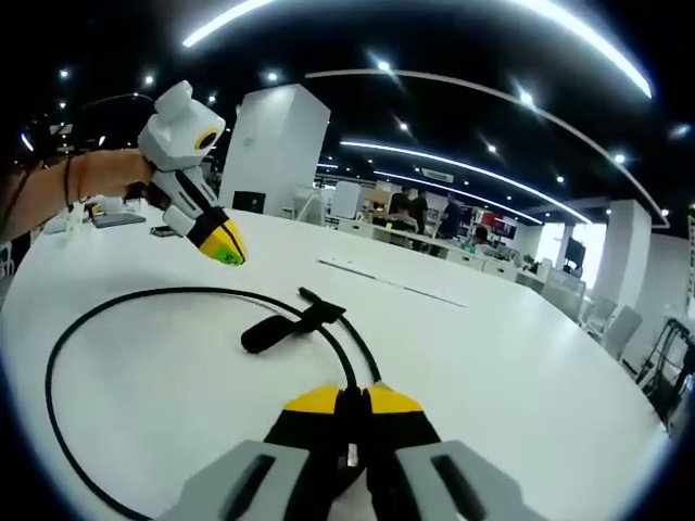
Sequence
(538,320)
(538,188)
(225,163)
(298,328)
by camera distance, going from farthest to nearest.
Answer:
(538,188)
(225,163)
(538,320)
(298,328)

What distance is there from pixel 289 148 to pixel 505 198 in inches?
225.94

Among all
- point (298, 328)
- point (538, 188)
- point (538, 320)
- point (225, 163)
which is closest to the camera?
point (298, 328)

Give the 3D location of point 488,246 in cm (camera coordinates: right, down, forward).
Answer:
(206.9, -44.5, 296.8)

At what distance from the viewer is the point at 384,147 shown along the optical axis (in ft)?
14.377

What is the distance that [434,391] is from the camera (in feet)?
0.496

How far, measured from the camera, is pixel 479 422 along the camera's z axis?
119mm

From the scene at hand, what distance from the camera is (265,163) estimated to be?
248.6 centimetres

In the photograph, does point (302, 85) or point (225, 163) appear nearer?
point (302, 85)

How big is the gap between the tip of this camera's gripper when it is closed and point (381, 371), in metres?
0.046

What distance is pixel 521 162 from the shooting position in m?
2.969

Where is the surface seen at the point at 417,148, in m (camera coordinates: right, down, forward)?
(1.430, -2.733, 4.160)

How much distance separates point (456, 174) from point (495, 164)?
1.419 m

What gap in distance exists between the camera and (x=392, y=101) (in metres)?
2.696

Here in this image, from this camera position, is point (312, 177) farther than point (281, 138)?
Yes

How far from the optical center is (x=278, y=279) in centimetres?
30.8

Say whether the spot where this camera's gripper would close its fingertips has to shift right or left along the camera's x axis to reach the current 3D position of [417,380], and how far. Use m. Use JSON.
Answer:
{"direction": "right", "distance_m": 0.042}

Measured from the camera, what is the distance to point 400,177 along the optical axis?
5.323m

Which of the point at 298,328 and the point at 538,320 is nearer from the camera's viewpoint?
the point at 298,328

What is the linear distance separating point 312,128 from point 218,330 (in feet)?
11.380

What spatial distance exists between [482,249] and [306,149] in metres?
2.883

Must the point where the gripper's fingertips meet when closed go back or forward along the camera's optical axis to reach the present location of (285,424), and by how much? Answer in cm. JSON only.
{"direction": "back", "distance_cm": 5.8}

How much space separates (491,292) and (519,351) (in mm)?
334

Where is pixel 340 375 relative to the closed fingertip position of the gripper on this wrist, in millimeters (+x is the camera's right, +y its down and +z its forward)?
(-18, 16, 27)

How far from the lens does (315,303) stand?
0.858 feet

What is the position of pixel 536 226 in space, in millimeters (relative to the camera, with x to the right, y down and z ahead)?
(5335, -1438, 4799)

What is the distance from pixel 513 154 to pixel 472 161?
42.00 inches
